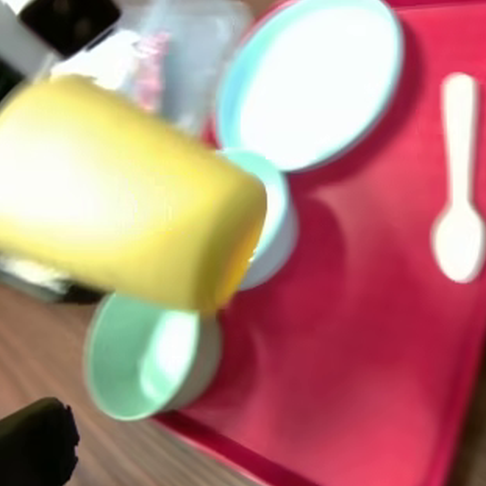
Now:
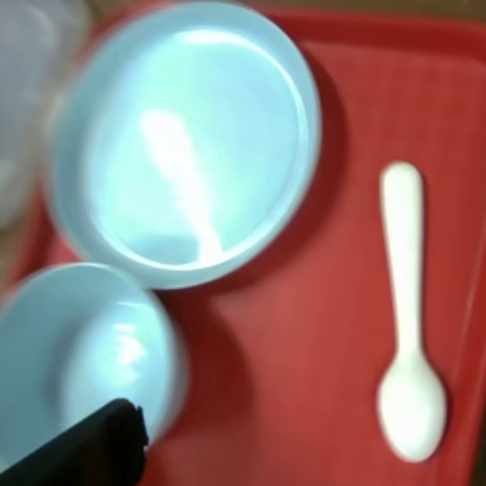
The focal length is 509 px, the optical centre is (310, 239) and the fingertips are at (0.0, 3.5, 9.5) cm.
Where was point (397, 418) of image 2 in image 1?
[448, 249]
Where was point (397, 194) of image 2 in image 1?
[457, 97]
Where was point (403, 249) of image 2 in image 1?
[461, 133]
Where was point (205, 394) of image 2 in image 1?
[307, 249]
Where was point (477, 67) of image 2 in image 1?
out of view
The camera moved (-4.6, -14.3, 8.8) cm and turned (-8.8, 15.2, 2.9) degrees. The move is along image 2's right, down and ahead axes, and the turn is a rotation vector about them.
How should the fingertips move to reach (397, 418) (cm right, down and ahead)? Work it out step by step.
In image 1: (448, 249)
Lens distortion: small
Without the rotation = (448, 249) rotated by (8.8, -15.2, -2.9) degrees = (309, 168)
Shift in y = 168 - 418 = -250 px
Pixels from centre = 168 - 239 = -71 px
Depth = (focal length * move down - pixels from centre * move ahead) / shift = (509 * (-14.3) - (-71) * 8.8) / (-250) = (-7278.7 - (-624.8)) / (-250) = -6653.9 / (-250) = 26.6 cm
Right of the camera = (x - centre x) * depth / focal length = (397 - 310) * 26.6 / 509 = 4.5 cm
Down from the camera = (y - centre y) * depth / focal length = (418 - 239) * 26.6 / 509 = 9.4 cm
From the fingertips = (right, down, depth) - fingertips = (4.5, 9.4, 26.6) - (0.0, 3.5, 9.5) = (4.5, 5.9, 17.1) cm
Is that point where the fingertips would close? no
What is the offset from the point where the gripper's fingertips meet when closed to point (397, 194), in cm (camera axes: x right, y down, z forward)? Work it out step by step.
In image 1: (457, 97)
Lens distortion: small
Without the rotation = (457, 97) rotated by (8.8, -15.2, -2.9) degrees = (313, 11)
Shift in y = 11 - 194 = -183 px
Pixels from centre = 11 - 239 = -228 px
Depth = (focal length * move down - pixels from centre * move ahead) / shift = (509 * (-14.3) - (-228) * 8.8) / (-183) = (-7278.7 - (-2006.4)) / (-183) = -5272.3 / (-183) = 28.8 cm
Right of the camera = (x - centre x) * depth / focal length = (397 - 310) * 28.8 / 509 = 4.9 cm
Down from the camera = (y - centre y) * depth / focal length = (194 - 239) * 28.8 / 509 = -2.5 cm
From the fingertips = (right, down, depth) - fingertips = (4.9, -2.5, 28.8) - (0.0, 3.5, 9.5) = (4.9, -6.0, 19.3) cm
Is that point where the fingertips would close? no
